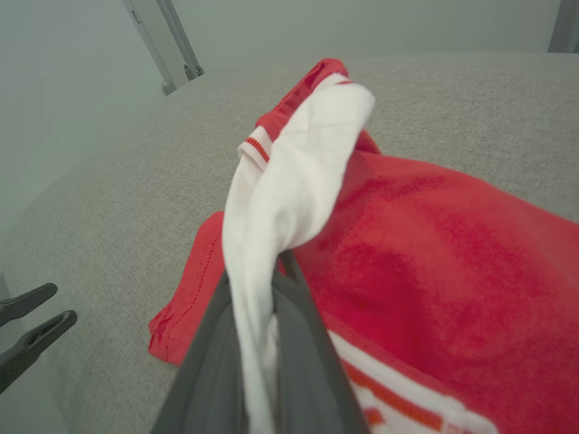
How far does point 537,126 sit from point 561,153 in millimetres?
30

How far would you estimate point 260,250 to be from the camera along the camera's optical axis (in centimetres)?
8.2

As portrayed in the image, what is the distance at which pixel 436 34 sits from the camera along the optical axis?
0.585 meters

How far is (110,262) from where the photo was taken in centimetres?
24.1

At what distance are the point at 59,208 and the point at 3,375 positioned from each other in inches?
9.92

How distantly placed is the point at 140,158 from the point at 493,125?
1.143 ft

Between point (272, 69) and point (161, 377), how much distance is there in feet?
1.349

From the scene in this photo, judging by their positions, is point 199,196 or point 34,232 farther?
point 34,232

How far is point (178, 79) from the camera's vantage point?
102.9 cm

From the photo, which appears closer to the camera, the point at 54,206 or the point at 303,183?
the point at 303,183

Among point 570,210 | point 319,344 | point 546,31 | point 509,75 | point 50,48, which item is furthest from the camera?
point 50,48

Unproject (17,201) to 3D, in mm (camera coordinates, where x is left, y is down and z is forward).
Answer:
(698, -41, 676)

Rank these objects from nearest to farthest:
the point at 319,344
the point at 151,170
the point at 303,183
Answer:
1. the point at 319,344
2. the point at 303,183
3. the point at 151,170

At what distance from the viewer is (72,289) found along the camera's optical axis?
0.788 ft

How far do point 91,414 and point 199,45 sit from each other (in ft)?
3.497

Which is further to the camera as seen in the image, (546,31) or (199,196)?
(546,31)

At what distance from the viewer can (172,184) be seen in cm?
28.4

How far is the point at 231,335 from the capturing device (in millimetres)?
69

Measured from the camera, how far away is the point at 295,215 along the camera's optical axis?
3.51 inches

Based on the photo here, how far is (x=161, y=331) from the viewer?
169 mm

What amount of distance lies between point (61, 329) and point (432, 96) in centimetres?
33.0

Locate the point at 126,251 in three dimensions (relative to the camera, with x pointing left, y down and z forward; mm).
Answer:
(140, 30, 243)

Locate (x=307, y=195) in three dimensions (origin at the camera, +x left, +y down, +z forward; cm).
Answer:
(-0.6, -0.7, 9.4)
